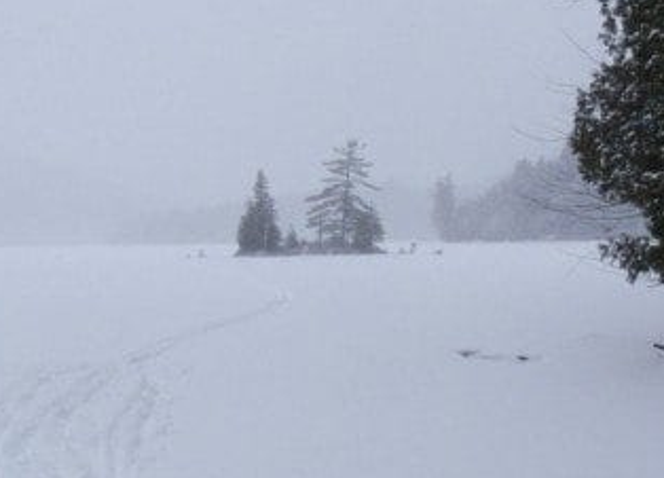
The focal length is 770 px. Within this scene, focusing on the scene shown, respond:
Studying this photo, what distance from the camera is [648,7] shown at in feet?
27.9

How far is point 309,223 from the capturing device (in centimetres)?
5289

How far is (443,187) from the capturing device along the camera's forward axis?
7632 cm

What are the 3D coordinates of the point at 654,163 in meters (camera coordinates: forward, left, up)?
(8.59, -3.63, 0.84)

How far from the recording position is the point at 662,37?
27.3 ft

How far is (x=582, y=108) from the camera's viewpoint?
9.52m

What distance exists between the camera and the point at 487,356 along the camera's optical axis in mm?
10484

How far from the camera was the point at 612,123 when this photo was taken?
356 inches

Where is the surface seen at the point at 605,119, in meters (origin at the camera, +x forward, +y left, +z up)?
(9.23, -3.31, 1.44)

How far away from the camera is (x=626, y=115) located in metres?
8.96

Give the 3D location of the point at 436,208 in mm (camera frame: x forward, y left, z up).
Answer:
(76679, -10590, 3066)

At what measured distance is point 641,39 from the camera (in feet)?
28.1
